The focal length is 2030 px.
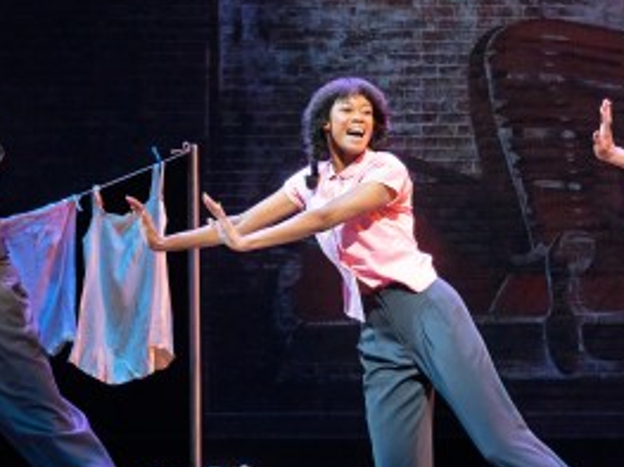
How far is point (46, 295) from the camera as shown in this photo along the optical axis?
917 cm

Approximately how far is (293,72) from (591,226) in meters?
1.74

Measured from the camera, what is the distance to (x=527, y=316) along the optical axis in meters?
10.3

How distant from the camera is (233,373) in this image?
34.5 feet

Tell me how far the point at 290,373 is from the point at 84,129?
167cm

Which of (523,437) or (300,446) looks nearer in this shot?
(523,437)

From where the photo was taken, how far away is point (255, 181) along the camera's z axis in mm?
10496

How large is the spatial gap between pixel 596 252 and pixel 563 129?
65 centimetres

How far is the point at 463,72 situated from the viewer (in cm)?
1045

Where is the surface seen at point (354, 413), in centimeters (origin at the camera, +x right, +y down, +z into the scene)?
(22, 92, 1043)

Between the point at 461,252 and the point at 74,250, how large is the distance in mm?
2154

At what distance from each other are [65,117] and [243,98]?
3.10ft

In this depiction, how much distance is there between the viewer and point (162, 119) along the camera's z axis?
10.6m

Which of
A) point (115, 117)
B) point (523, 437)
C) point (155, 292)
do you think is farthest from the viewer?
point (115, 117)

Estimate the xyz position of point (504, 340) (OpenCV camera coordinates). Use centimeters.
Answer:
(98, 54, 1033)

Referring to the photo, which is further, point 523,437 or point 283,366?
point 283,366

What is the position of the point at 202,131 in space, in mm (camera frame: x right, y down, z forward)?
(-569, -532, 10580)

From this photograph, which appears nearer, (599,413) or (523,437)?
(523,437)

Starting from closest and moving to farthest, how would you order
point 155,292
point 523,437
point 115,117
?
1. point 523,437
2. point 155,292
3. point 115,117

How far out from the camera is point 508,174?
409 inches

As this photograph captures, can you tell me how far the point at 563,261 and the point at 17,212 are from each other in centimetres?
286

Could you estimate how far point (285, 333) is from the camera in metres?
10.5

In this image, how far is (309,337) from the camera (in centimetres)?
1052
